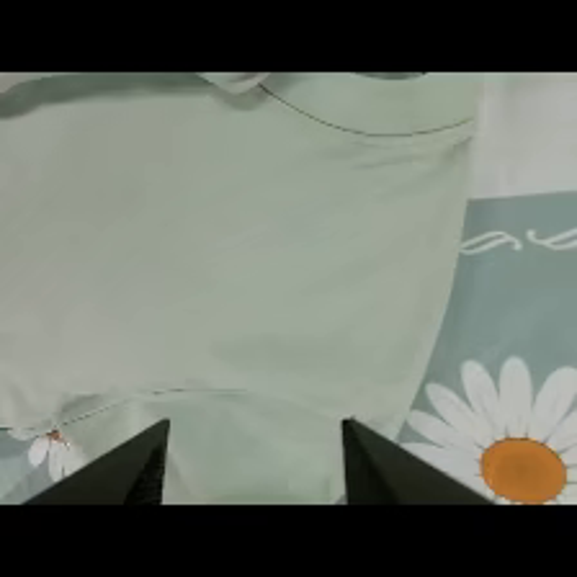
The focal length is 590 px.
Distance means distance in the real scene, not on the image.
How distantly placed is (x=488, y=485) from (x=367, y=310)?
0.118m

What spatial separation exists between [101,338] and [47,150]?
4.93 inches

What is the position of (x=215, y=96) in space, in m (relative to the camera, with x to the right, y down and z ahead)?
(-0.018, -0.112, 0.296)

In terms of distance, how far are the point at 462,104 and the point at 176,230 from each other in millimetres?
165

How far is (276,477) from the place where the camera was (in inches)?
15.19

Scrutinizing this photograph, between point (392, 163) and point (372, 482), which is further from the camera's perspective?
point (392, 163)

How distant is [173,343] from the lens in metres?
0.377

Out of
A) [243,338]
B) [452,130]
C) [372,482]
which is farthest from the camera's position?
[243,338]

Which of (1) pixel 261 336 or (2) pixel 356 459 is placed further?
(1) pixel 261 336

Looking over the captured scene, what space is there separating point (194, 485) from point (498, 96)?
0.304 m

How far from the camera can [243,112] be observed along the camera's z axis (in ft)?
0.961

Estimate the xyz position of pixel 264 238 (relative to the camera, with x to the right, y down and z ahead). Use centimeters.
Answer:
(0.7, -4.4, 31.8)

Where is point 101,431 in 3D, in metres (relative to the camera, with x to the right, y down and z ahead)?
(-0.110, 0.082, 0.438)

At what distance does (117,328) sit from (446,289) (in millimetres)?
213

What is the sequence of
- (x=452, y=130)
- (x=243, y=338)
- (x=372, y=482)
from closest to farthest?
(x=372, y=482)
(x=452, y=130)
(x=243, y=338)

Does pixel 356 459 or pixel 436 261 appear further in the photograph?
pixel 436 261

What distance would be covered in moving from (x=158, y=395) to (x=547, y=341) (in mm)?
242

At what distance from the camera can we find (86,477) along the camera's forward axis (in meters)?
0.144

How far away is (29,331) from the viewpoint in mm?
427

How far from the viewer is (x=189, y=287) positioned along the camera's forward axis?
0.353m

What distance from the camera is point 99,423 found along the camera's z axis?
43.7cm

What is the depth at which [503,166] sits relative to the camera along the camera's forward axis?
0.834 feet

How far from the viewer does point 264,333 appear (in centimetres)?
34.4
